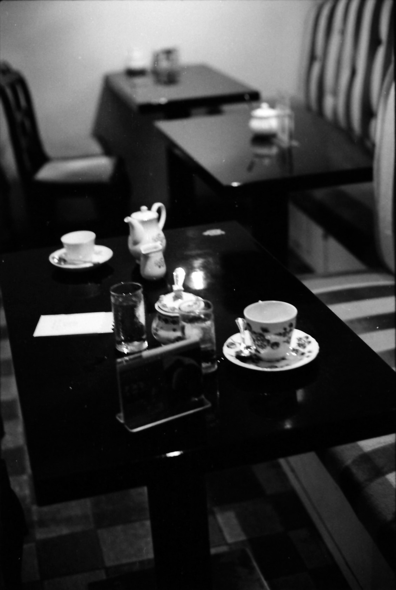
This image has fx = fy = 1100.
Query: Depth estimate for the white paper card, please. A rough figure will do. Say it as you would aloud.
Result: one hundred eighty-seven centimetres
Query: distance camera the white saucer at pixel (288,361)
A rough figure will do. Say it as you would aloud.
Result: one hundred seventy centimetres
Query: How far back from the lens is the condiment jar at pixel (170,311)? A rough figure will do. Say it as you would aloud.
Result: one hundred eighty-three centimetres
